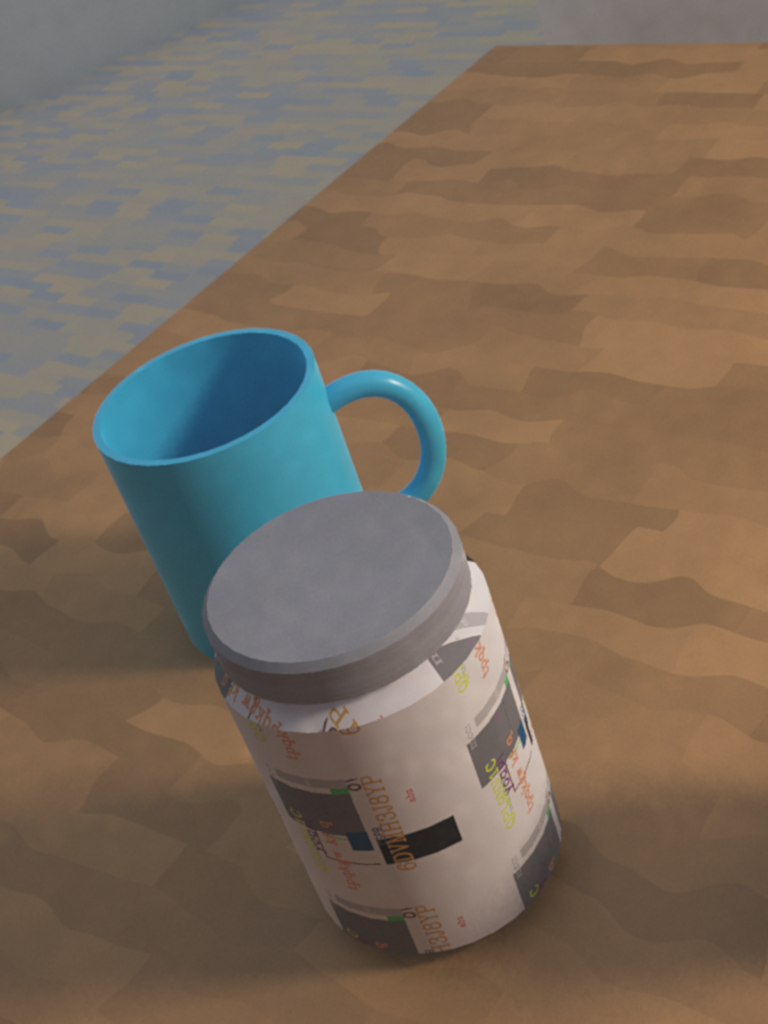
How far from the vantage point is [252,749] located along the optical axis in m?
0.407

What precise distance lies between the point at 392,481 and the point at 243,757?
0.513 feet

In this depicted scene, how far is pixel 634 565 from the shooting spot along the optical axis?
0.551 meters

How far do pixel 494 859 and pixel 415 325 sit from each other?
369 millimetres

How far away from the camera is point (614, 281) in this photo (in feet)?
2.348

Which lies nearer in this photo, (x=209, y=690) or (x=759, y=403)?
(x=209, y=690)

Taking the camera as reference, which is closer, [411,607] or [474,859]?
[411,607]

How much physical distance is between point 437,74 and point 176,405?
2.659 m

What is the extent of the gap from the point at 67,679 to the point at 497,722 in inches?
9.61

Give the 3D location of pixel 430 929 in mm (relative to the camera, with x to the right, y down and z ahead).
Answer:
(13, 119, 427)

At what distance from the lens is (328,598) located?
15.35 inches

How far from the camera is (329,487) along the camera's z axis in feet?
1.776

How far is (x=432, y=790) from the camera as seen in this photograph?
0.397m

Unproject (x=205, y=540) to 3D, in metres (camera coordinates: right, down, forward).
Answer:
(-0.063, 0.010, 0.530)

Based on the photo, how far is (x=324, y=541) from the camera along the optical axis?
0.410m

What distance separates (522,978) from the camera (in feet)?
1.396

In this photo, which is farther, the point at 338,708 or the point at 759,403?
the point at 759,403

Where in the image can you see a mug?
[246,470]
